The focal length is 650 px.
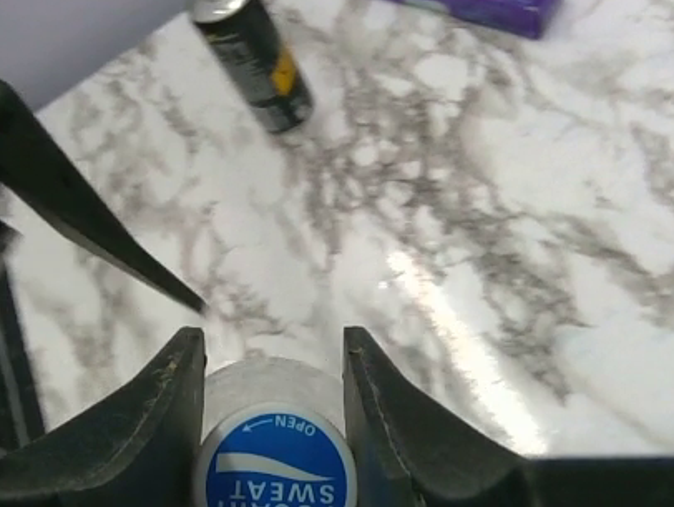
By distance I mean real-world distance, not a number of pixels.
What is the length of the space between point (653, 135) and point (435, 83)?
0.178 m

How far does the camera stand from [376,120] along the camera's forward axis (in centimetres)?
57.4

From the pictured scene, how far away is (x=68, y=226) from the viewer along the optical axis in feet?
0.746

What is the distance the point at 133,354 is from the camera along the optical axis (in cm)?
55.6

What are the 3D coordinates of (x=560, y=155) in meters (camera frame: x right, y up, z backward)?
(0.171, 0.075, -0.510)

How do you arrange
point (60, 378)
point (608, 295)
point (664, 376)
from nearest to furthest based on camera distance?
point (664, 376) → point (608, 295) → point (60, 378)

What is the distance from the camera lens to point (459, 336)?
0.478 metres

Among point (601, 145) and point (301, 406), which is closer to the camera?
point (301, 406)

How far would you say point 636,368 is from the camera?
1.428 feet

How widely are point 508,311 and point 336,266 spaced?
0.140 meters

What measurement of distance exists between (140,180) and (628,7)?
459 mm

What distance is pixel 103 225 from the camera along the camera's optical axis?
233mm

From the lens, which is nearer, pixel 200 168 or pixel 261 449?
pixel 261 449

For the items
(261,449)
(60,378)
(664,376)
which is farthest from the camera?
(60,378)

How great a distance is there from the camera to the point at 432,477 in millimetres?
68

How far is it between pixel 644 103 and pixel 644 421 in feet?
0.785

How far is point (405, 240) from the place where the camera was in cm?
52.2

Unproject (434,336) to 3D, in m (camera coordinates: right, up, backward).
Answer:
(0.071, -0.061, -0.484)

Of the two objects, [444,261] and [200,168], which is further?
[200,168]

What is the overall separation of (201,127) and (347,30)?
0.553ft

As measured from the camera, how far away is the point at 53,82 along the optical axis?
0.743m

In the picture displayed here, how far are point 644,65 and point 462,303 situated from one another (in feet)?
0.777

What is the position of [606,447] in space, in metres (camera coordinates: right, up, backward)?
(0.172, -0.124, -0.422)
